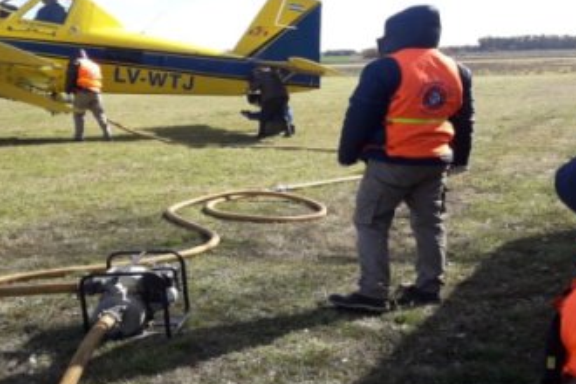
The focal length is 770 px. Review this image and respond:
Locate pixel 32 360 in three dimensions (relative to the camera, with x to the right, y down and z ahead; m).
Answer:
(-1.42, 0.94, 4.17)

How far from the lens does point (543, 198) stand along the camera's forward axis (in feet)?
27.2

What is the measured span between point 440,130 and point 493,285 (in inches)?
50.6

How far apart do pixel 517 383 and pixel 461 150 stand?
191 centimetres

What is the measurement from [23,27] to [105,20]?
1618 millimetres

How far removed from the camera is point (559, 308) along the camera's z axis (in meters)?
2.18

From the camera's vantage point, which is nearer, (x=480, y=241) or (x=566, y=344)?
(x=566, y=344)

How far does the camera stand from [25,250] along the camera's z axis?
6.58 m

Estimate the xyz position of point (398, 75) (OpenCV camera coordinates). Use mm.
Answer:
(678, -710, 4766)

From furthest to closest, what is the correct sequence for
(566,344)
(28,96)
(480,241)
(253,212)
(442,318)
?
(28,96) > (253,212) > (480,241) > (442,318) > (566,344)

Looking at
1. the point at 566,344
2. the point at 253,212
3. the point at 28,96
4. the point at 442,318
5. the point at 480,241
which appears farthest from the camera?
the point at 28,96

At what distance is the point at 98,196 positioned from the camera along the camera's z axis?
8.84 meters

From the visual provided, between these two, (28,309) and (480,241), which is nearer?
(28,309)

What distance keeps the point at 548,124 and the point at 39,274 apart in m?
12.8

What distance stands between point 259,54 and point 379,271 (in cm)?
1254

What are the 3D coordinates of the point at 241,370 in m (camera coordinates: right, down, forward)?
(-0.25, 0.96, 4.06)

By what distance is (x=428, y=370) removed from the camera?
400cm

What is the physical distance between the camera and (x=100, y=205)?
836 centimetres

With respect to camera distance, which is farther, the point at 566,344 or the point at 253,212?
the point at 253,212

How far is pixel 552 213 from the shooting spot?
757 centimetres

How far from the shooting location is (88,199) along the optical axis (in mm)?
8648

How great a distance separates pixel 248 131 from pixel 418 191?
36.9 feet

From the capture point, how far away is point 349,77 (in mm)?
53577
